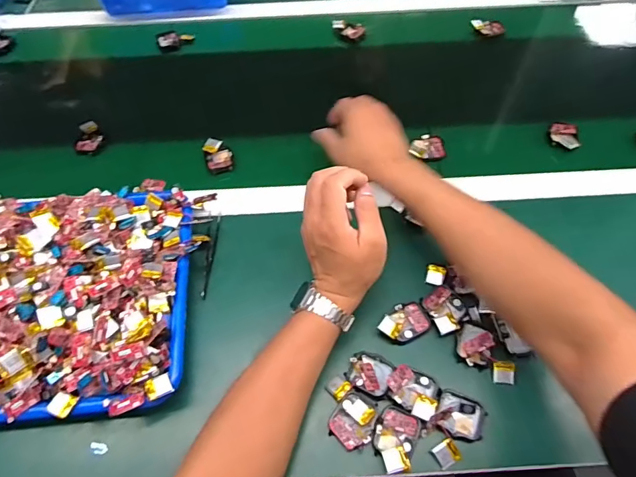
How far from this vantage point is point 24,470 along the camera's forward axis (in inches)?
15.46

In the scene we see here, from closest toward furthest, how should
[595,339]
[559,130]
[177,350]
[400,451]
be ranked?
1. [595,339]
2. [400,451]
3. [177,350]
4. [559,130]

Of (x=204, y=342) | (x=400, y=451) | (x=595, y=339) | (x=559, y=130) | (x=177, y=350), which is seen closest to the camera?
(x=595, y=339)

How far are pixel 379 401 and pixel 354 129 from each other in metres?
0.293

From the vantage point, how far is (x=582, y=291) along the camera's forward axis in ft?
1.092

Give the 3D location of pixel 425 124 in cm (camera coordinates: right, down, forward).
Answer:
(31.5, -33.2, 122.6)

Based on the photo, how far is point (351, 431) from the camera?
1.268 feet

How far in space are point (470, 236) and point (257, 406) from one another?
9.61 inches

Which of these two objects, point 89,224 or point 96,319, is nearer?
point 96,319

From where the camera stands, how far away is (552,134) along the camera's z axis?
1.908 ft

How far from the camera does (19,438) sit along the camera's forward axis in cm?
39.7

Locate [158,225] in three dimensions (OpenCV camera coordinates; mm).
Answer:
(-186, -15, 491)

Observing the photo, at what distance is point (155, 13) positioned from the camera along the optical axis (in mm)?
754

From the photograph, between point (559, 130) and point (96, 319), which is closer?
point (96, 319)

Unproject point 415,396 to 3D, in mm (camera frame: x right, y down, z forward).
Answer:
(94, 152, 403)

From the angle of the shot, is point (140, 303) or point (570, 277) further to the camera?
point (140, 303)

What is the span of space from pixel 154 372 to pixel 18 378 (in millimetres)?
117

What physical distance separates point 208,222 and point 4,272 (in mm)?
206

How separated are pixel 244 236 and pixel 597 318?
364 mm

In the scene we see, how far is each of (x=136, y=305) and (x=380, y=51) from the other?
1070 millimetres

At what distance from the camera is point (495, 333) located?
1.432 feet

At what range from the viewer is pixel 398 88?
123.4cm

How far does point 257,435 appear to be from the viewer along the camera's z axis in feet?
1.113
